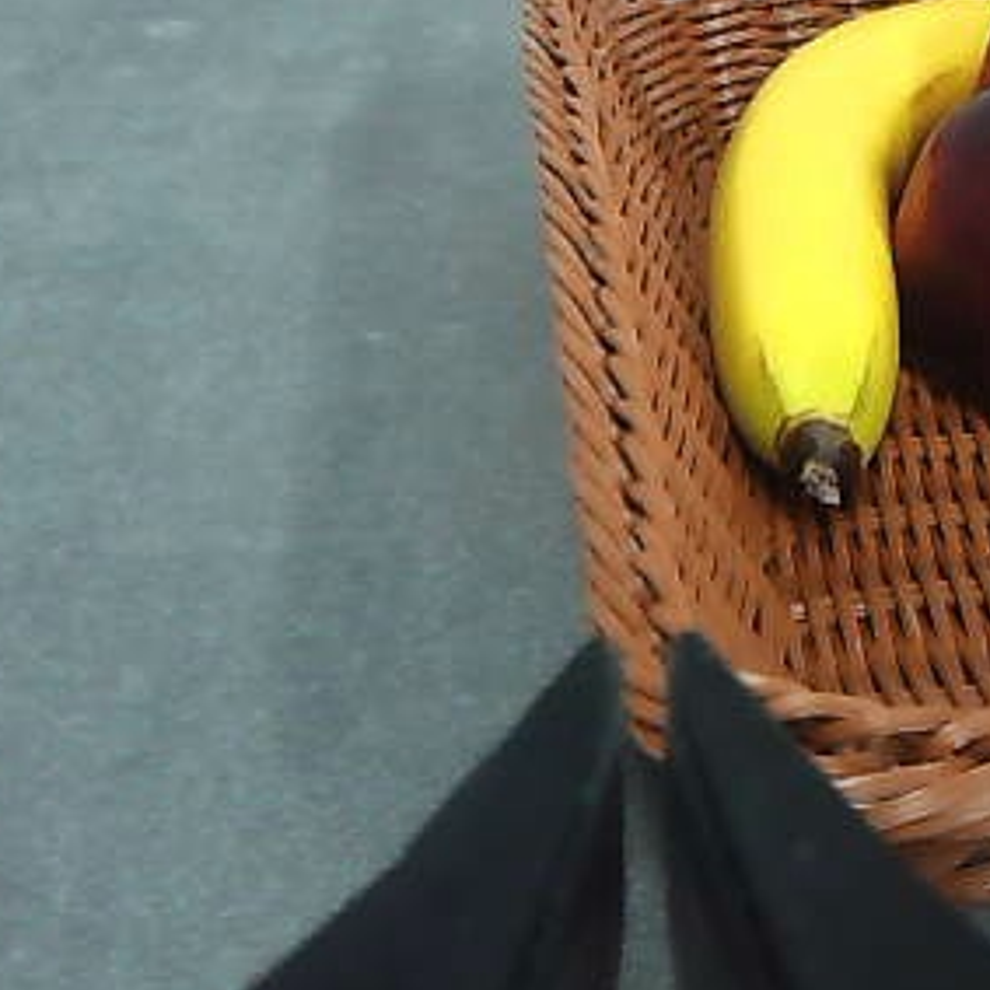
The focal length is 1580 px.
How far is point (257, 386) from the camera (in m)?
0.365
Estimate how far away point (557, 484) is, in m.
0.331
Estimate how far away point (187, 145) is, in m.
0.468
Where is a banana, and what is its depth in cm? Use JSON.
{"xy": [816, 229], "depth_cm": 32.1}
